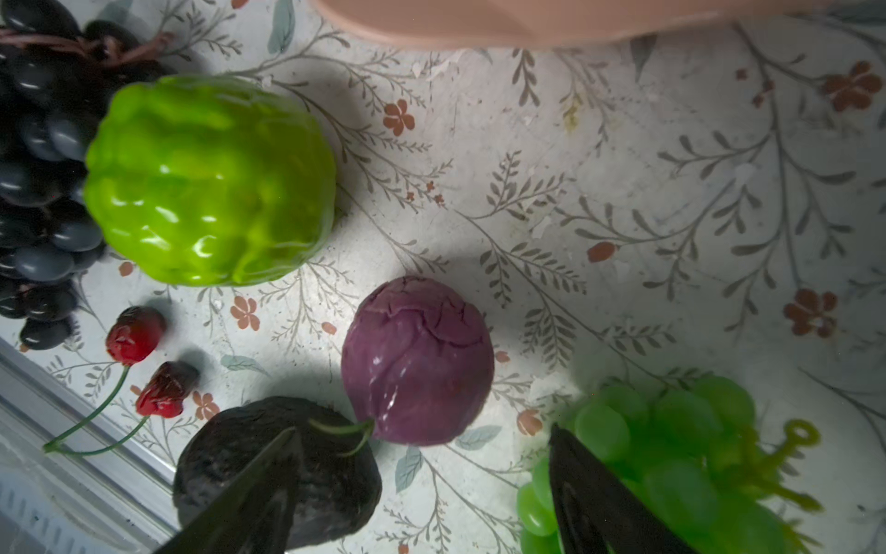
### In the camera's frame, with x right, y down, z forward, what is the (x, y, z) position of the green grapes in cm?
[8.1, 5.8, 10.2]

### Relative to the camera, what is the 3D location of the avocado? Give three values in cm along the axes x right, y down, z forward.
[-3.8, 8.1, 12.8]

